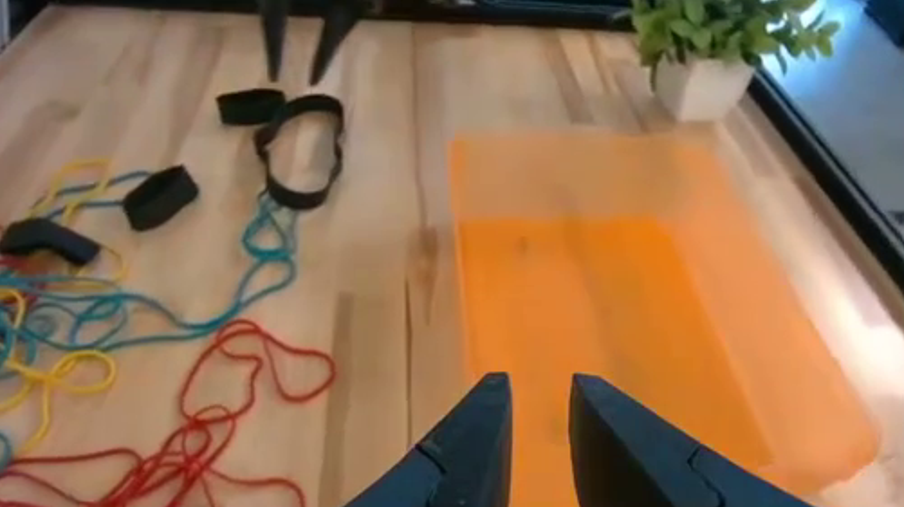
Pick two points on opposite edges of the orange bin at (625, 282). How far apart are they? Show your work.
Real span ≈ 19.0 cm
Edge pixels: (465, 342), (793, 290)
Span in pixels = √((793 - 465)² + (342 - 290)²) = 332 px
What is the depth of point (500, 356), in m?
0.356
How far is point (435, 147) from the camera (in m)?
0.498
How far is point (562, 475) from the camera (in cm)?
30.8
